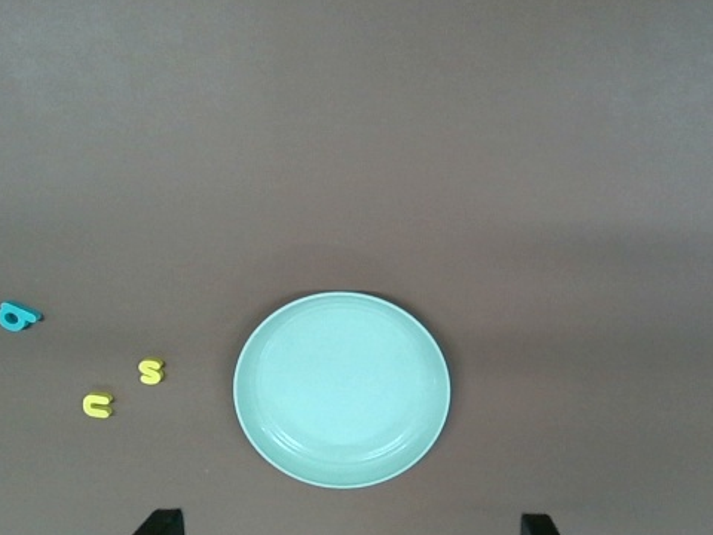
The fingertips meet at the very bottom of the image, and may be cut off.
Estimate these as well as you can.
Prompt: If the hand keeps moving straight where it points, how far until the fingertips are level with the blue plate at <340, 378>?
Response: 0.382 m

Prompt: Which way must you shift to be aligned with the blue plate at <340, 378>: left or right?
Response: left

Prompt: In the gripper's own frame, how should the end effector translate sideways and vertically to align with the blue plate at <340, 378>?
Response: left 0.038 m and down 0.042 m

